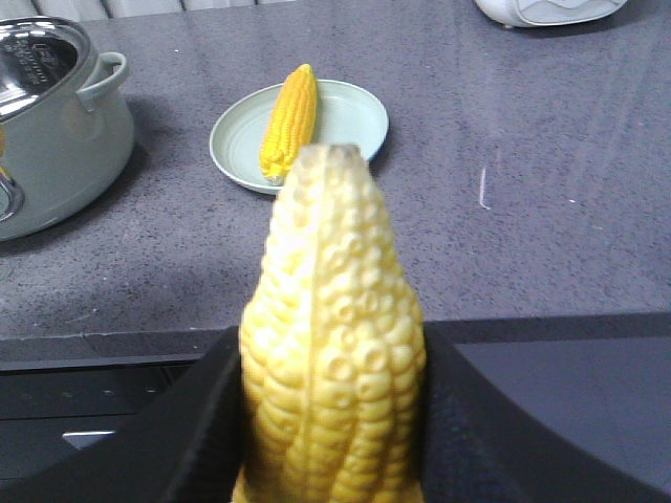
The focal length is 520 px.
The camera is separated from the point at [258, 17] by 84.2 cm.
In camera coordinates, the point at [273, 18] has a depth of 83.1 cm.
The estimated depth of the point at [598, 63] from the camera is 63.3 cm.
